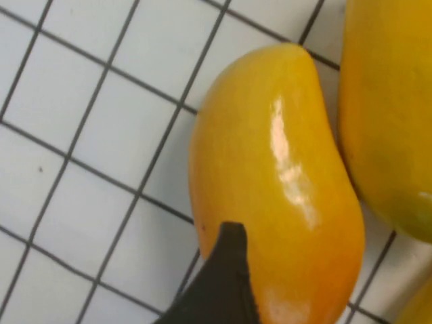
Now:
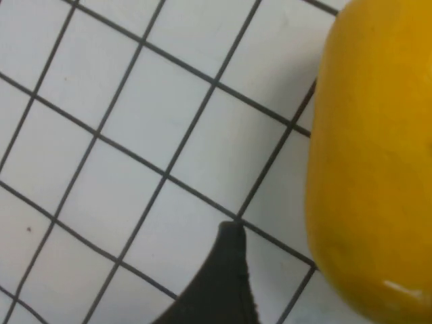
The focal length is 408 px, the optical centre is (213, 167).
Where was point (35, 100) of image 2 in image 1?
[40, 34]
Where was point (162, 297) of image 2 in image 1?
[178, 222]
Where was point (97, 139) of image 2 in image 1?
[108, 71]
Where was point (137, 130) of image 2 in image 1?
[149, 60]
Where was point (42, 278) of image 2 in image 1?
[52, 216]
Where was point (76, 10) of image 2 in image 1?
out of view
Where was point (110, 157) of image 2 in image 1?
[121, 89]
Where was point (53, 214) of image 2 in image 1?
[62, 149]
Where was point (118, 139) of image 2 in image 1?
[130, 70]
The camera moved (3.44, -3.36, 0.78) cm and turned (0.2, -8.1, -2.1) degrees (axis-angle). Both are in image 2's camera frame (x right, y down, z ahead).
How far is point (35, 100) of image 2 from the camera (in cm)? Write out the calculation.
In image 1: (40, 34)
Lens distortion: small
With the camera's turn undone = (40, 34) rotated by (-0.2, 8.1, 2.1) degrees = (109, 37)
Parallax in x = 109 - 35 = 74 px
Pixels from centre = 109 - 213 = -104 px
Depth = (focal length × move right - pixels from centre × move ahead) / parallax = (408 × 3.44 - (-104) × 0.78) / 74 = (1403.52 - (-81.12)) / 74 = 1484.64 / 74 = 20.1 cm
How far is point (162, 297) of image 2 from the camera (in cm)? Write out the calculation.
In image 1: (178, 222)
Lens distortion: small
With the camera's turn undone = (178, 222) rotated by (-0.2, 8.1, 2.1) degrees = (234, 223)
Parallax in y = 223 - 297 = -74 px
Pixels from centre = 223 - 167 = 56 px
Depth = (focal length × move down - pixels from centre × move ahead) / parallax = (408 × (-3.36) - 56 × 0.78) / (-74) = (-1370.88 - 43.68) / (-74) = -1414.56 / (-74) = 19.1 cm
